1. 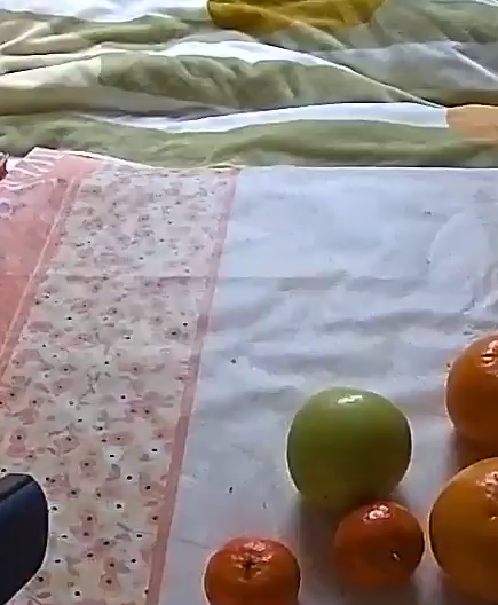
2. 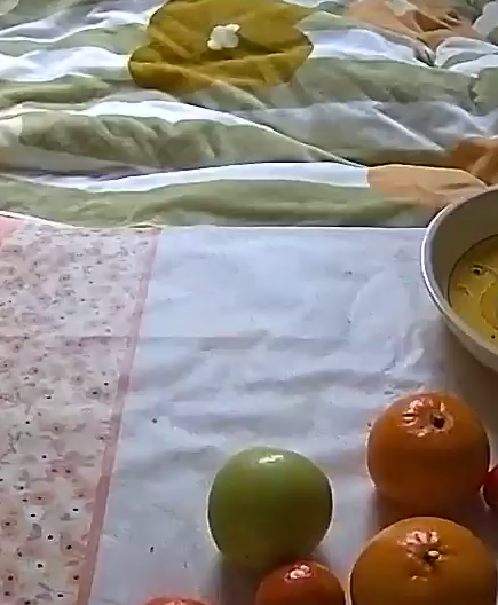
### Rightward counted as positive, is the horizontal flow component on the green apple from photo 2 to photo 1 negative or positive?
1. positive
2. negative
1

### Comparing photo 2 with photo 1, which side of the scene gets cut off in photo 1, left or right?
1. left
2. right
2

